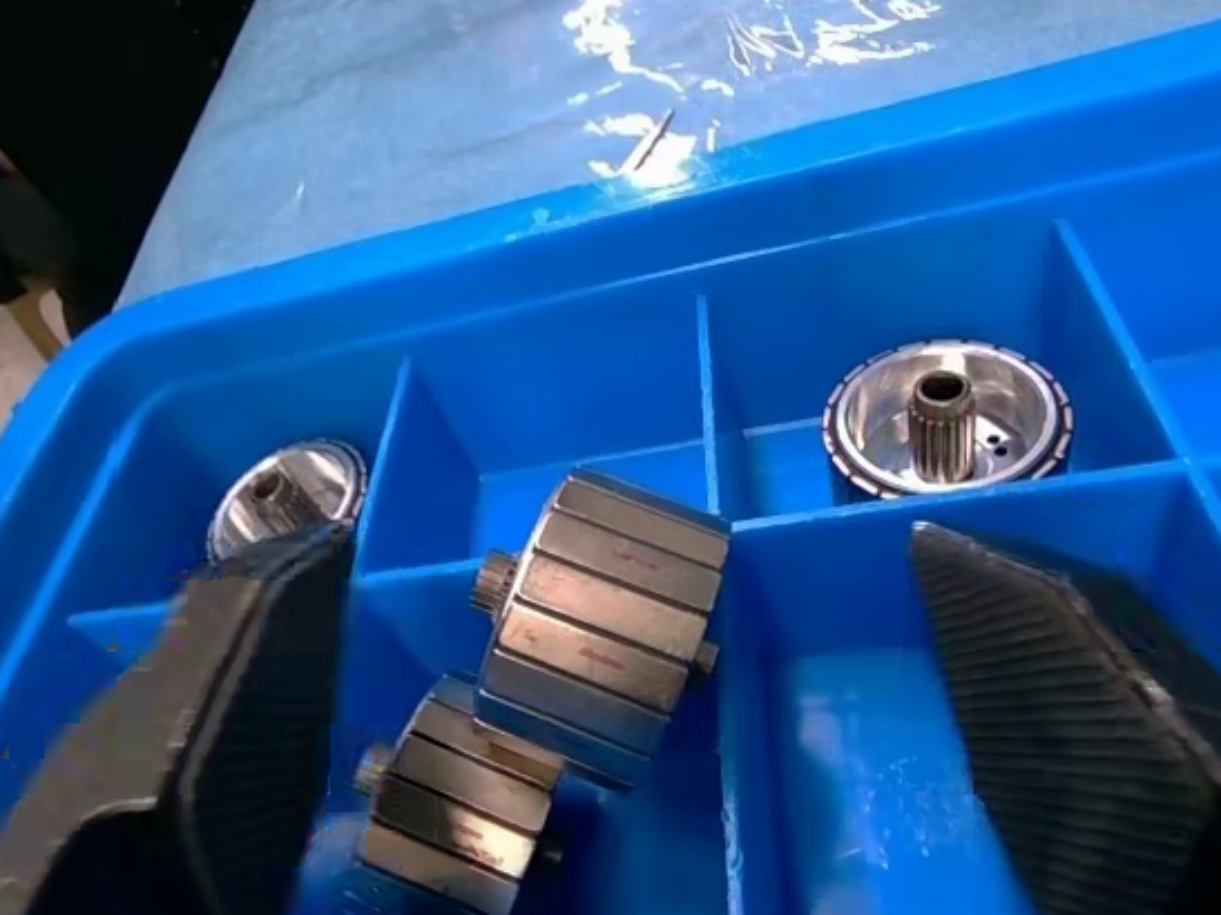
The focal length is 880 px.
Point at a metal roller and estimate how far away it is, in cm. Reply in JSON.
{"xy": [601, 605], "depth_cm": 10.8}
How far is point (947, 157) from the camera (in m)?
0.125
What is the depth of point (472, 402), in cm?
16.5
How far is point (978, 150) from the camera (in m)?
0.124
